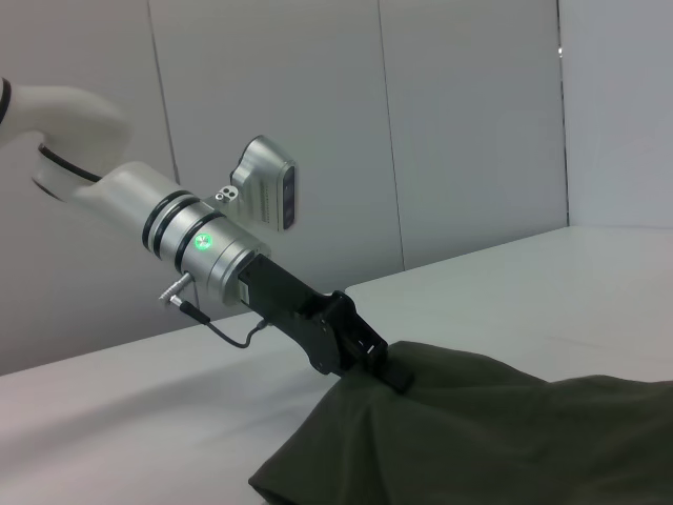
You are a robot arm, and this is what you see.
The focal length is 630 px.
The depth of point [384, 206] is 1187 mm.
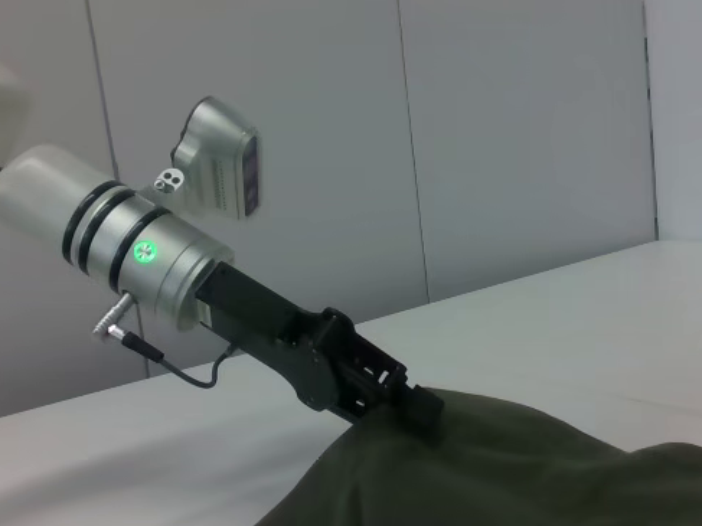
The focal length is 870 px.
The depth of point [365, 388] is 546 mm.
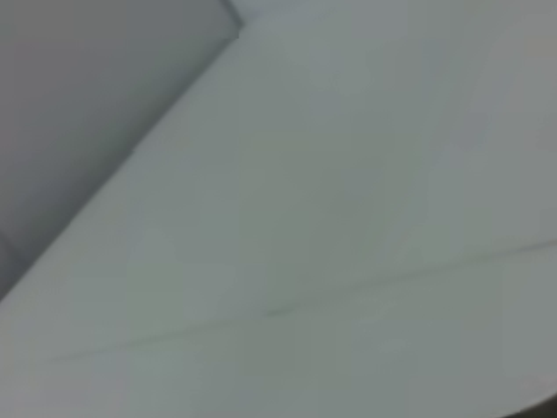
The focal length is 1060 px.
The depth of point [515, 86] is 634 mm.
